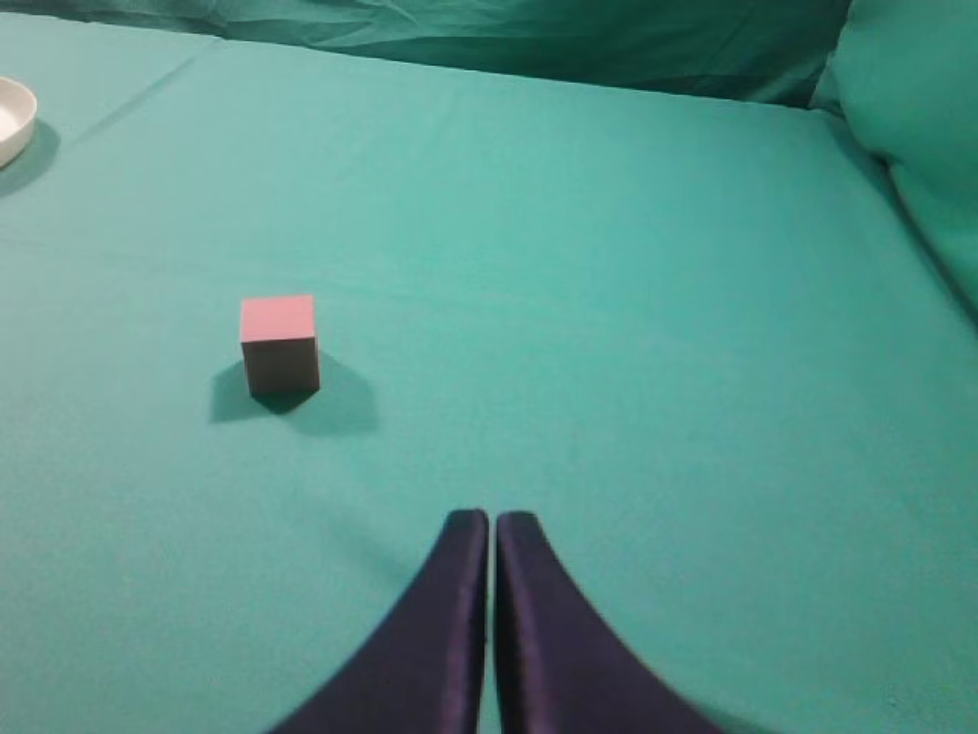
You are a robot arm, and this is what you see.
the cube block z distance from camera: 0.303 metres
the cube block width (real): 0.029 metres
